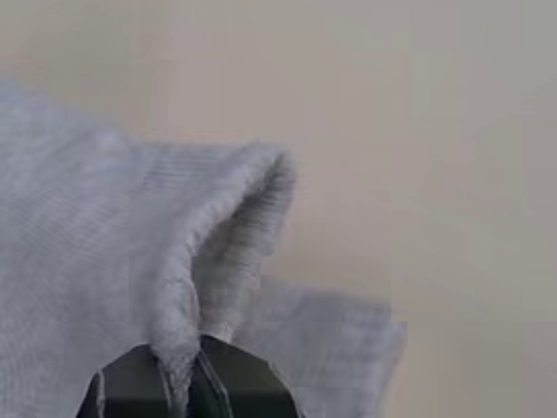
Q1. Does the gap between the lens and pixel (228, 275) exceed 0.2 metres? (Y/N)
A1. N

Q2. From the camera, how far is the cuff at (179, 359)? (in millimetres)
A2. Close to 89 millimetres.

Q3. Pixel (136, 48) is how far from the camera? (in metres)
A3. Roughly 0.325 metres from the viewpoint.

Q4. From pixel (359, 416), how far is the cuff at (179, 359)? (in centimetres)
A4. approx 5.2 centimetres

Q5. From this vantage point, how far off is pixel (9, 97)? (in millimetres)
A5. It's roughly 167 millimetres from the lens.

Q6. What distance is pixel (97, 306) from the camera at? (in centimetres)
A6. Pixel (97, 306) sits about 11.6 centimetres away.

